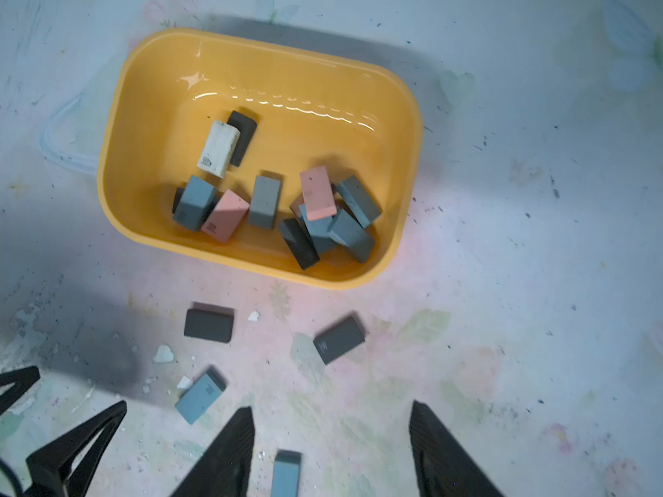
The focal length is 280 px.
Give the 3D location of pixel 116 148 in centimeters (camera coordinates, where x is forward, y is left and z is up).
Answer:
(22.7, 17.7, 7.6)

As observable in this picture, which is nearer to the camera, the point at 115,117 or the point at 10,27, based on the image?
the point at 115,117

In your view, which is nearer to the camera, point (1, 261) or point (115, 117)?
point (115, 117)

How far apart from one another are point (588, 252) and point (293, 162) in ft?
0.964

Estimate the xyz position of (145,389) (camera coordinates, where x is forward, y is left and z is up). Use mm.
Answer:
(278, 191, -136)

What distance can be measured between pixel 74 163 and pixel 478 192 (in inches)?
16.64

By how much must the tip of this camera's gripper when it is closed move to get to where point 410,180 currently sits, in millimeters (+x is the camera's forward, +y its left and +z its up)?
(120, -61, 101)

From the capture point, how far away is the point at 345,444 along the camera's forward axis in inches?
10.56

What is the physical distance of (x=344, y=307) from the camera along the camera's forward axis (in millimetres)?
276

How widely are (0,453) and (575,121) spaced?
66.6 cm

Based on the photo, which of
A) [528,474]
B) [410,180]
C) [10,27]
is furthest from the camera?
[10,27]

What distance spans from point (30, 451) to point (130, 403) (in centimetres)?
12.0

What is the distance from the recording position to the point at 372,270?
0.210 meters

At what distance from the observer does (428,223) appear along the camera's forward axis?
27.8 cm

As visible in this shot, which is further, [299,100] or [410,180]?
[299,100]

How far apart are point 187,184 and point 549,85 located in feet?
1.182

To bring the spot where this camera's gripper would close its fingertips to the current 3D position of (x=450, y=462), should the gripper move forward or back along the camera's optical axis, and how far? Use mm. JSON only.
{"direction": "back", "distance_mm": 26}

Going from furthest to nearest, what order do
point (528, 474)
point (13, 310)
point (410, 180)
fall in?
point (13, 310) > point (528, 474) > point (410, 180)

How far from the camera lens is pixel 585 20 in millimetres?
284

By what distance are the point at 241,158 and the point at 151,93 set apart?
8.9 centimetres

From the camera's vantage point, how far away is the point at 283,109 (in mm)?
281

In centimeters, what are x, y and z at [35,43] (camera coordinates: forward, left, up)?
(30.6, 32.8, 21.1)

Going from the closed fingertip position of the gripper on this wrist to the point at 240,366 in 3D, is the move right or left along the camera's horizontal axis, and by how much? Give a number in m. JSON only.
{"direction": "left", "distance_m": 0.090}

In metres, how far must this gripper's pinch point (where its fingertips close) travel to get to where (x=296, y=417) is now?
0.208

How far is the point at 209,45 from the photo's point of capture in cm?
23.0

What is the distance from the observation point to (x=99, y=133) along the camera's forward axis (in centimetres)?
29.7

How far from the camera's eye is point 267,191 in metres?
0.269
